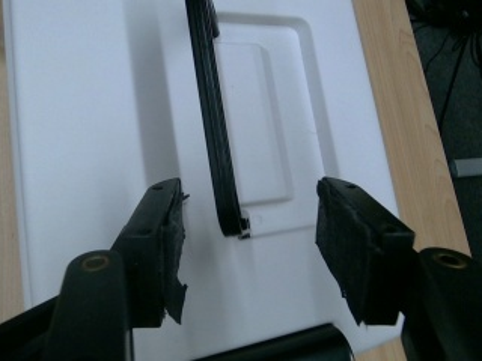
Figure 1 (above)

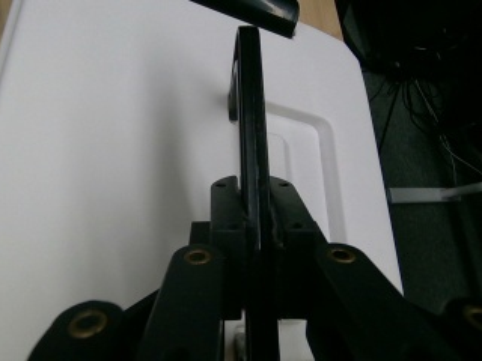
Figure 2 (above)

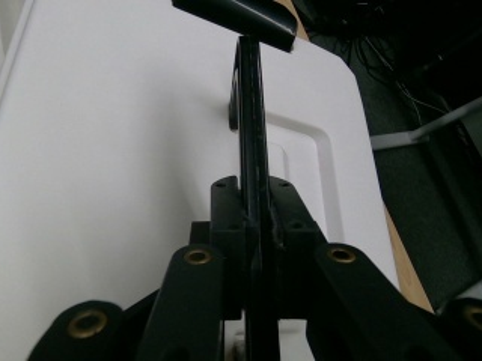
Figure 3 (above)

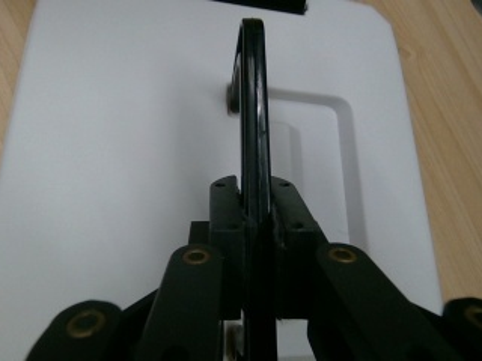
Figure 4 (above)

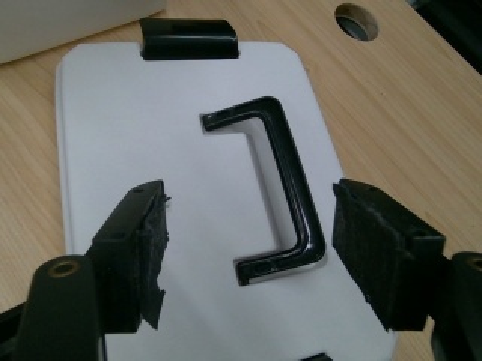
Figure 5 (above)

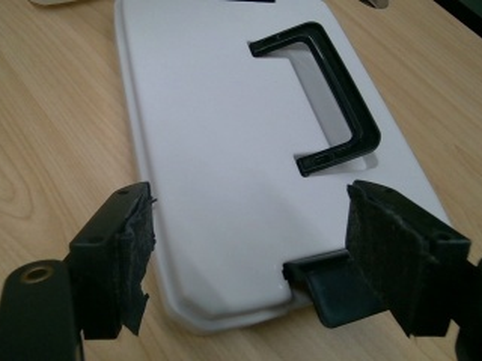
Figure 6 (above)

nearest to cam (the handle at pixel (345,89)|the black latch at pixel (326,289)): the black latch
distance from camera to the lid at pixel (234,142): 18.9 cm
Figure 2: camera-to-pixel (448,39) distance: 143.5 cm
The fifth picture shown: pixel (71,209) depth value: 17.1 cm
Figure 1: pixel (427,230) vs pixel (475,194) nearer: pixel (427,230)
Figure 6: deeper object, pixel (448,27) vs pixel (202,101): pixel (448,27)
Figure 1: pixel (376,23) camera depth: 39.3 cm
